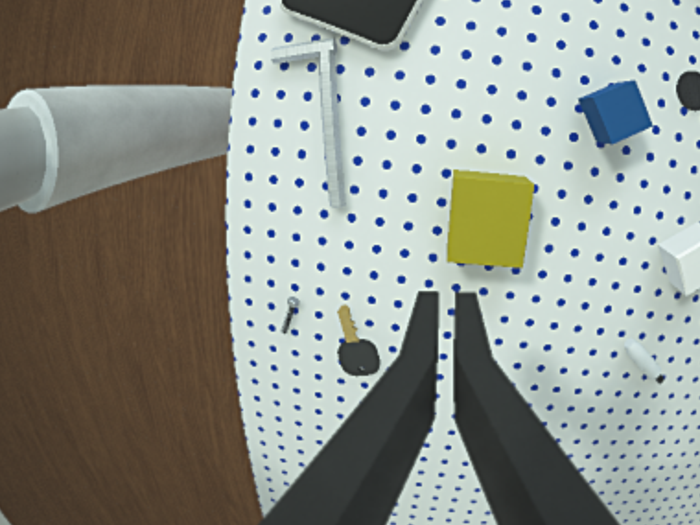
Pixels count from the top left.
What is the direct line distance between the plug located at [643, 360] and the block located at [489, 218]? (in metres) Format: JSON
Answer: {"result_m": 0.139}
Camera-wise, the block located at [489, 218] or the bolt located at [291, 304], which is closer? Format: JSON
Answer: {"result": "block"}
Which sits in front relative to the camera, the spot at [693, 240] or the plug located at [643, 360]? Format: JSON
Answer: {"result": "spot at [693, 240]"}
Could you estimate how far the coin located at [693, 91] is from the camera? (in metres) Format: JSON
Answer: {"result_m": 0.150}
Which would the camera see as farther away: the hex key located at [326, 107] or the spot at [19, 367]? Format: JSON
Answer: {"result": "spot at [19, 367]"}
